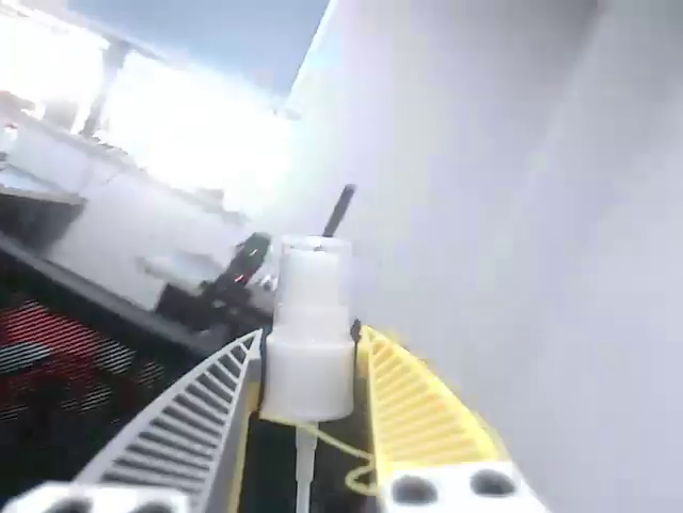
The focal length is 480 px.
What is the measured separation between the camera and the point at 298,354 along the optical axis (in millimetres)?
119

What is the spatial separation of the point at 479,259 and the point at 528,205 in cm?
32.1

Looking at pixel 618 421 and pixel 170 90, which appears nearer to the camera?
pixel 618 421

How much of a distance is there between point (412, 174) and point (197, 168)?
104.9 centimetres

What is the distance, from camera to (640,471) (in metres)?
0.968

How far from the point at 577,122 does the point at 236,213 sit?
1.543 metres

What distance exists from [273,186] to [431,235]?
78.6cm

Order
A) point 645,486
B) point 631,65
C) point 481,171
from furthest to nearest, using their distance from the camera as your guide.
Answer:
point 481,171, point 631,65, point 645,486

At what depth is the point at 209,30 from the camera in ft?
7.471

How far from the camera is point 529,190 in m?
2.036

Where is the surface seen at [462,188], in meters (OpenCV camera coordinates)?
(0.610, -0.283, 2.203)

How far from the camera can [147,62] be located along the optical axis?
2.470 m

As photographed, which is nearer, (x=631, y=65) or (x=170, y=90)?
(x=631, y=65)

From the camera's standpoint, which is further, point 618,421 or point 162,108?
point 162,108

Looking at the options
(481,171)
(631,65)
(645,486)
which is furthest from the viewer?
(481,171)

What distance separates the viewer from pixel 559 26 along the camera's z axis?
2.200 meters

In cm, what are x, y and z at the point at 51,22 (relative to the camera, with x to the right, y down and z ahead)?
(-141.6, -116.8, 249.0)

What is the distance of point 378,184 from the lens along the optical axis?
227.4 centimetres

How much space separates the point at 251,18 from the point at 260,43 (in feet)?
0.406

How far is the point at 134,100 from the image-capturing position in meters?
2.468

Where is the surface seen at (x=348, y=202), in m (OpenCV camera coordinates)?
(0.095, -0.227, 2.264)

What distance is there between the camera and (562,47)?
2.188 meters

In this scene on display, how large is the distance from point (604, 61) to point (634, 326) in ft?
4.302
